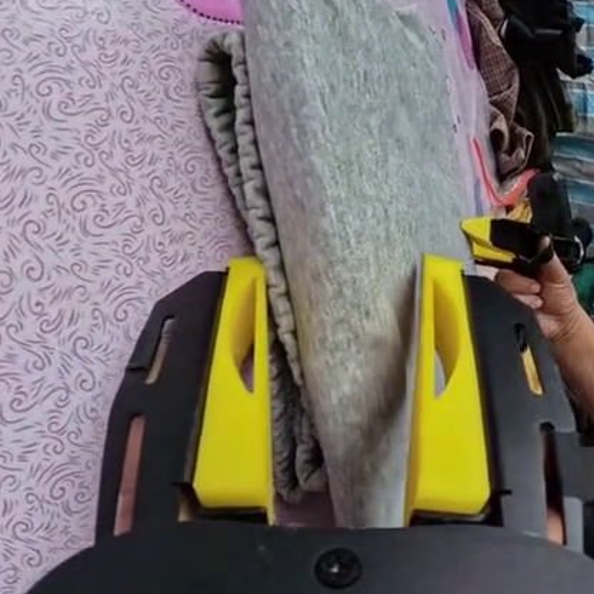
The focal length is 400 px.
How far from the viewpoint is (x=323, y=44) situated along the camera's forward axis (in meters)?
0.154

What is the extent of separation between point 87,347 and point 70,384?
15 millimetres

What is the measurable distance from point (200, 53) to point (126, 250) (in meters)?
0.100

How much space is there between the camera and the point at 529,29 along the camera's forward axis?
2.491ft

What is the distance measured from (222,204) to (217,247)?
0.84 inches

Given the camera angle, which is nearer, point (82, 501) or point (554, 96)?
point (82, 501)

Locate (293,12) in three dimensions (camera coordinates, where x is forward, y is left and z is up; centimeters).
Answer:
(13.9, 0.3, 11.6)

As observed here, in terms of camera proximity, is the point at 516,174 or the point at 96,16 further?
the point at 516,174

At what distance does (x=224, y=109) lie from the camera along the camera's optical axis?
17.2cm

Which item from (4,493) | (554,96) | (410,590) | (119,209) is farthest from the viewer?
(554,96)

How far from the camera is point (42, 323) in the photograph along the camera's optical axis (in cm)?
12.5

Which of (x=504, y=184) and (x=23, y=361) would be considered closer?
(x=23, y=361)

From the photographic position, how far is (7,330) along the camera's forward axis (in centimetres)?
11.5

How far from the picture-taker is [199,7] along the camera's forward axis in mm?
171

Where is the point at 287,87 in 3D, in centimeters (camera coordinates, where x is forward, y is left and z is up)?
(14.3, 0.5, 8.1)

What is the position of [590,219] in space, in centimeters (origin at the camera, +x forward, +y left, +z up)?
(129.6, -114.9, 28.8)

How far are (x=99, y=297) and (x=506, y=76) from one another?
3.540 feet

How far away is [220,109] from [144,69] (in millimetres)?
39

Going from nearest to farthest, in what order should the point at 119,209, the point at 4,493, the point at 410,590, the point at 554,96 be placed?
1. the point at 410,590
2. the point at 4,493
3. the point at 119,209
4. the point at 554,96

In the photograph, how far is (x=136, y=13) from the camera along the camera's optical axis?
143 millimetres

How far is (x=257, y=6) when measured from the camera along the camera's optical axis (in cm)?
13.8

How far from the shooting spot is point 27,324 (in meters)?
0.121

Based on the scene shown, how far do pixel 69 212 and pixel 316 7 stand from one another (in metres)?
0.134
